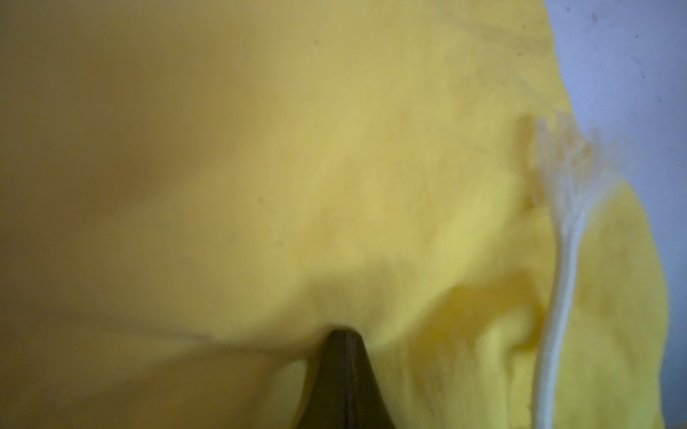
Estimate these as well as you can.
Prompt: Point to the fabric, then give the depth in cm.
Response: (x=334, y=167), 9.0 centimetres

